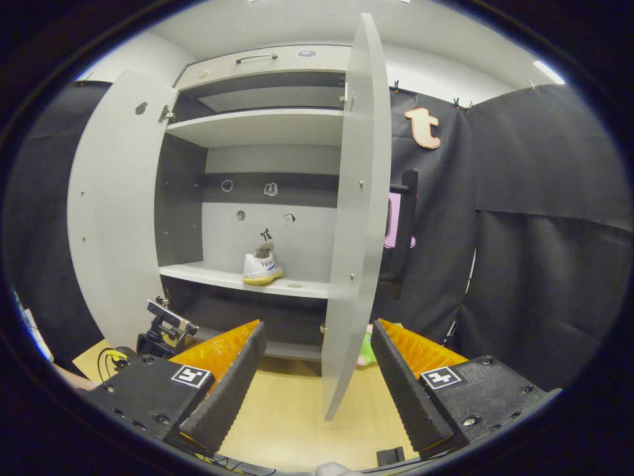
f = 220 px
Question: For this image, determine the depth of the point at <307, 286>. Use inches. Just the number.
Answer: 20

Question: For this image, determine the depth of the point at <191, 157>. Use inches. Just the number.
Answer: 22

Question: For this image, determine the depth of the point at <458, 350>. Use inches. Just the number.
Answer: 34

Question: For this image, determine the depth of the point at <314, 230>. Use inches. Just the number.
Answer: 28

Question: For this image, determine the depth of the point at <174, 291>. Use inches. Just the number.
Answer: 21

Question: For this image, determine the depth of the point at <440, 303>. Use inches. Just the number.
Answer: 38

